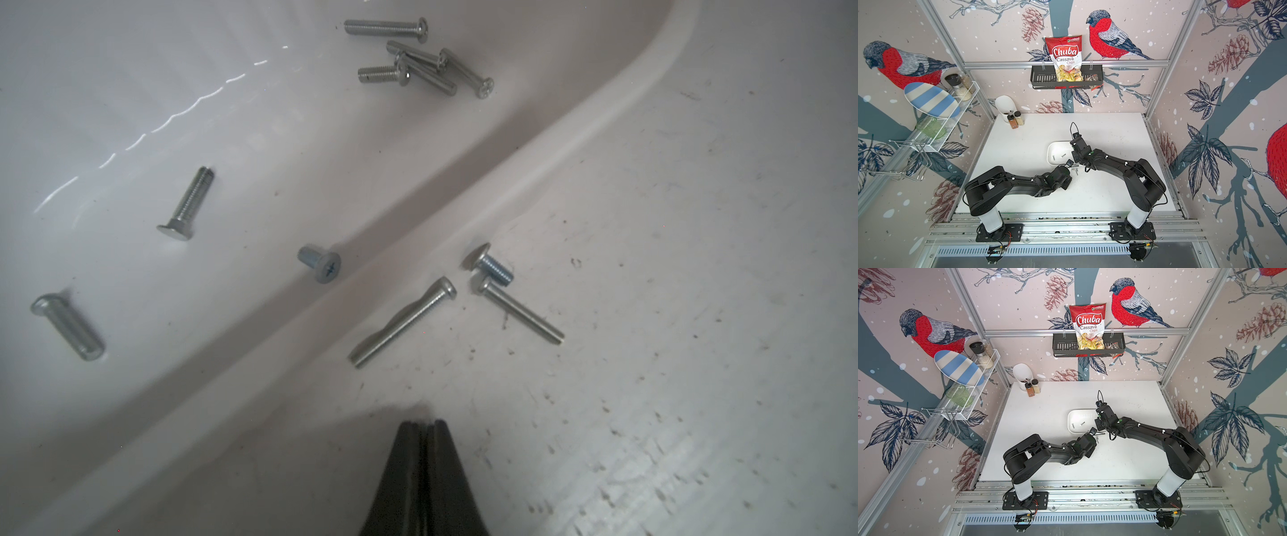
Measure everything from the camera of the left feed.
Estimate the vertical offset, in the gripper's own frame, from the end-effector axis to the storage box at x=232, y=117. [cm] up by 8.1
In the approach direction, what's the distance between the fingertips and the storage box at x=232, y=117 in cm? 9.7
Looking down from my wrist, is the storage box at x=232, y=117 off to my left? yep
